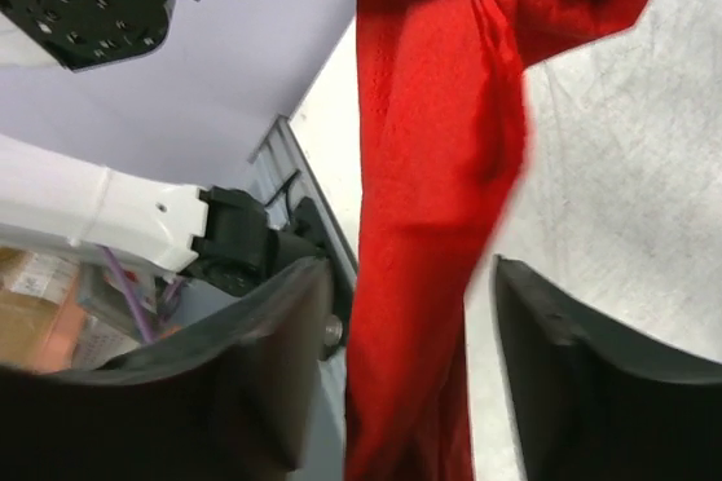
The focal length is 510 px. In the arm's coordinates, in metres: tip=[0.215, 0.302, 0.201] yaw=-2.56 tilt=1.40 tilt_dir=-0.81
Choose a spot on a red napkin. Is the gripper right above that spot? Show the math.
Red napkin: at (444, 57)
Going straight down, the gripper lands at: (679, 345)
Offset right in the picture ≈ 0.060 m, ignoring height (the point only appears left of the landing spot because of the viewpoint)
Offset up in the picture ≈ 0.011 m
Picture right, in the arm's axes = (cos(yaw), sin(yaw)) = (cos(-2.56), sin(-2.56)) = (-0.836, -0.549)
Picture up, in the arm's axes = (-sin(yaw), cos(yaw)) = (0.549, -0.836)
Move = offset right × picture right + offset up × picture up = 0.060 × (-0.836, -0.549) + 0.011 × (0.549, -0.836) = (-0.044, -0.042) m
New position = tip + move = (0.215, 0.302) + (-0.044, -0.042) = (0.171, 0.260) m
Distance to move = √((-0.044)² + (-0.042)²) = 0.061 m
Lined up (within 0.02 m)? 0.061 ≥ 0.02, so no
